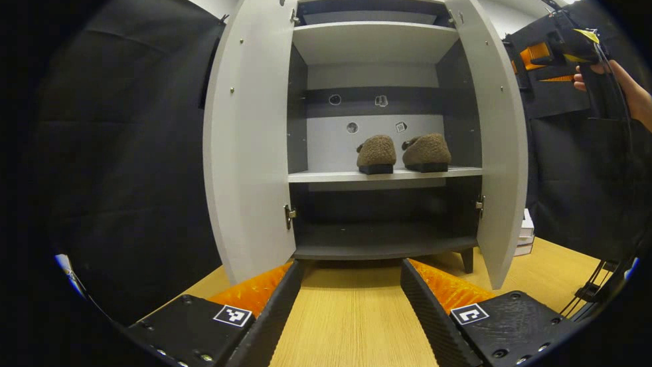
- depth margin the surface at column 453, row 75 over the surface at column 508, row 186: 0.239 m
- depth margin the open shoe cabinet at column 374, row 42 over the surface at column 357, row 309: 0.146 m
- depth margin the surface at column 370, row 205 over the surface at column 381, row 305: 0.306 m
- the bottom shelf at column 384, row 241 depth: 0.461 m
